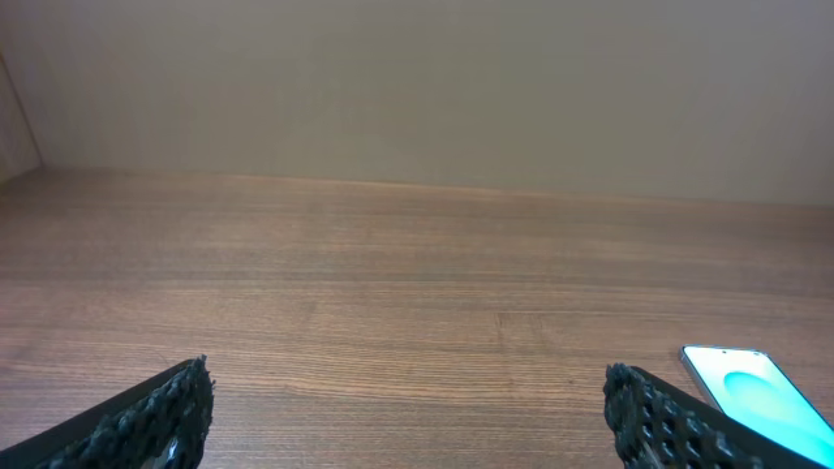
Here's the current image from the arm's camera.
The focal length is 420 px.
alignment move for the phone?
right by 24.8cm and down by 16.9cm

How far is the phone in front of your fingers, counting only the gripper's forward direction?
16.4cm

